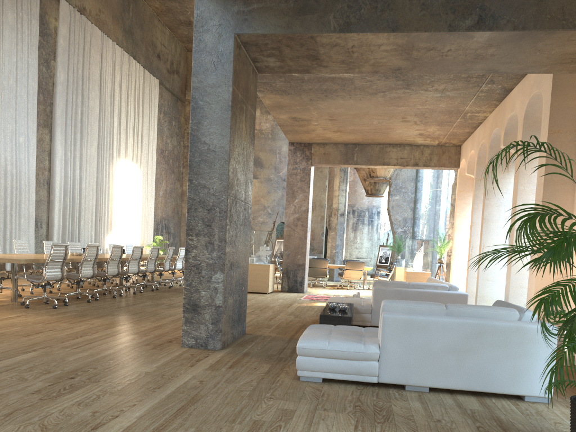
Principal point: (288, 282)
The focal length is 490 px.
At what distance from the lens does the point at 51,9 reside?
15.4 m

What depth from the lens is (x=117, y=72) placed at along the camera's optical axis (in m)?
19.3

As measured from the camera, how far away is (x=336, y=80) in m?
7.91

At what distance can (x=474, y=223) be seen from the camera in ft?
33.9

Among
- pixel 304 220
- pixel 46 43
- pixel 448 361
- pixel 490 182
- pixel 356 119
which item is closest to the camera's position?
pixel 448 361

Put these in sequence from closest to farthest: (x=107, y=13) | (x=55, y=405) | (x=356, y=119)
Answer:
(x=55, y=405), (x=356, y=119), (x=107, y=13)

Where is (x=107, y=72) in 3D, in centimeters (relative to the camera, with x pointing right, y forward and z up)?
(-676, 1848, 785)

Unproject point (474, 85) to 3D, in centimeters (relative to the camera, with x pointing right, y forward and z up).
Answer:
(296, 784, 313)

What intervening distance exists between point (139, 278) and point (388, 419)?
12.8 meters

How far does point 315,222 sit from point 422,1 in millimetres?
14890

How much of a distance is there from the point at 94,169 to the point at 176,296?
9.91 meters

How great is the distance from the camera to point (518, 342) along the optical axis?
3887 mm

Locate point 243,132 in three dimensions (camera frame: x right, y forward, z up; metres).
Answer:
(-0.51, 5.60, 1.70)

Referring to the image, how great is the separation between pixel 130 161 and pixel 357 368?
1911cm

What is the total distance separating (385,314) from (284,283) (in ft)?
29.2

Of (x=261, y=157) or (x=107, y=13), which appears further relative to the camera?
(x=261, y=157)

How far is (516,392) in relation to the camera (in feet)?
12.8

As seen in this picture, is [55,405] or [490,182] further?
[490,182]

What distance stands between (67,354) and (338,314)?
115 inches

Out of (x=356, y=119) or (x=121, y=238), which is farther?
(x=121, y=238)

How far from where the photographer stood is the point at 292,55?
5520 millimetres

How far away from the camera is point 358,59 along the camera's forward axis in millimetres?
5533

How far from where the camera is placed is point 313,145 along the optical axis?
12.6 meters
